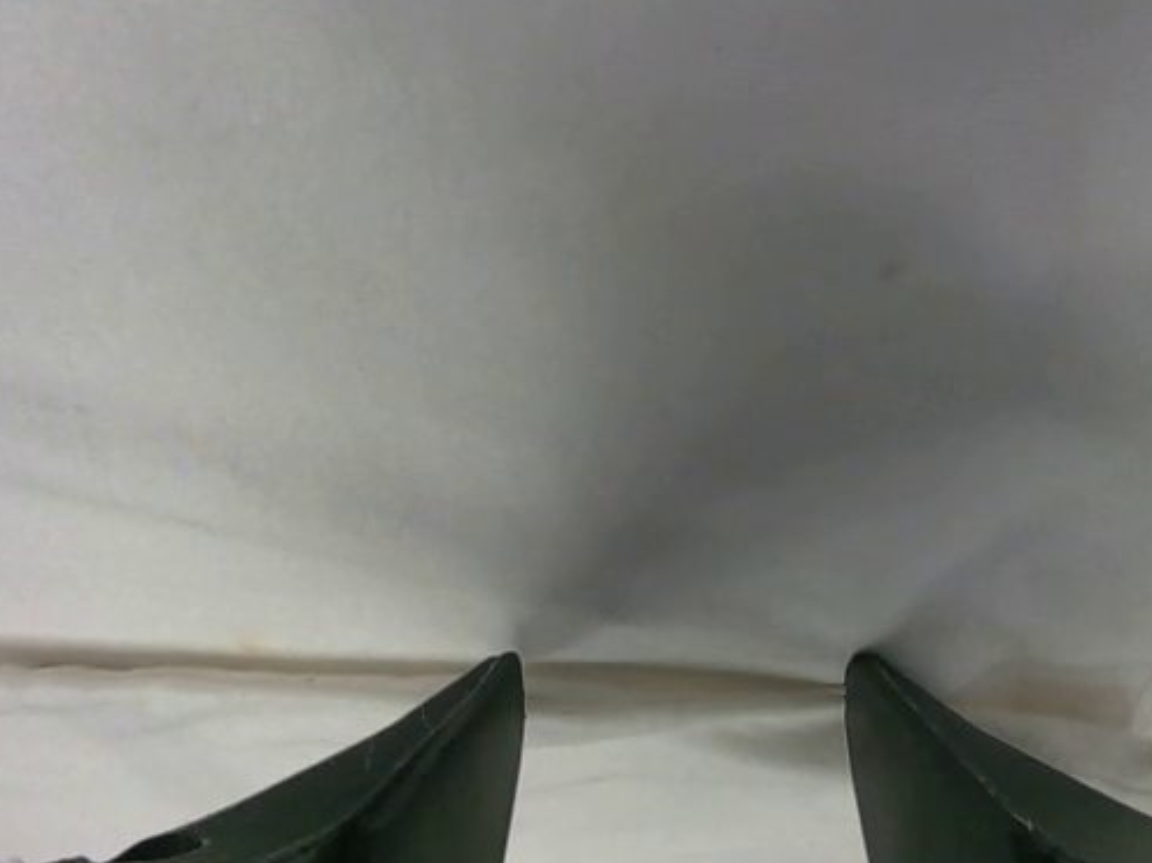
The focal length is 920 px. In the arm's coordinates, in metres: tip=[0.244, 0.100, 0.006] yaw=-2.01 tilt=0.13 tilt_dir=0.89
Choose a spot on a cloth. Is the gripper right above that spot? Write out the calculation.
Cloth: pixel (670, 346)
Going straight down, the gripper lands at: (685, 667)
Error right in the picture: about -0.001 m
Error up in the picture: about 0.064 m
Picture right, in the arm's axes = (cos(yaw), sin(yaw)) = (cos(-2.01), sin(-2.01)) = (-0.425, -0.905)
Picture up, in the arm's axes = (-sin(yaw), cos(yaw)) = (0.905, -0.425)
Move = error right * picture right + error up * picture up = -0.001 * (-0.425, -0.905) + 0.064 * (0.905, -0.425) = (0.058, -0.026) m
Target = tip + move = (0.244, 0.100) + (0.058, -0.026) = (0.302, 0.074) m
Length of the move = sqrt(0.058^2 + (-0.026)^2) = 0.064 m
Lined up (within 0.02 m)? 0.064 >= 0.02, so no
